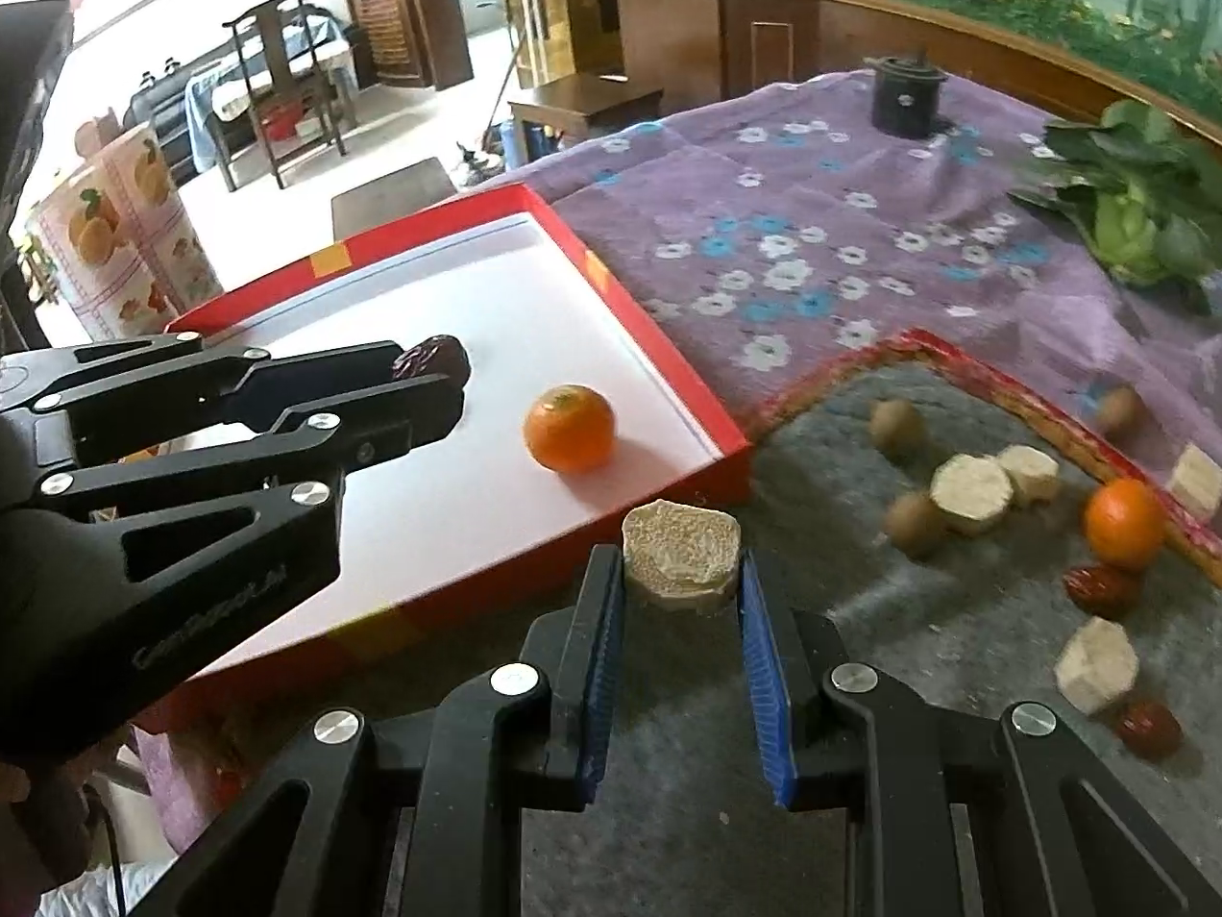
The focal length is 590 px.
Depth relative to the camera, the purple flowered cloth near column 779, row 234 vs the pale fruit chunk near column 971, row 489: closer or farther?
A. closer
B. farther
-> B. farther
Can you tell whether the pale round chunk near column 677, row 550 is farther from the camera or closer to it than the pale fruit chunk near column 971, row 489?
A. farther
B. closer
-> B. closer
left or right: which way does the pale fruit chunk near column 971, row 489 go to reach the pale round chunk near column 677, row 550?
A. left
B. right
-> A. left
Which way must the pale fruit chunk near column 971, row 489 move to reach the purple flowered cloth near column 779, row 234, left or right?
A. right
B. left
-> B. left
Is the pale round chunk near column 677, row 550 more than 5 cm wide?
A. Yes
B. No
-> B. No
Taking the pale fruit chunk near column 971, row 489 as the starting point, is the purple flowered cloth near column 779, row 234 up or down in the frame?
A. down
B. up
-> B. up
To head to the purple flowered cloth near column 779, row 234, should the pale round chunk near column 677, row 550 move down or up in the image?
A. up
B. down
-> A. up
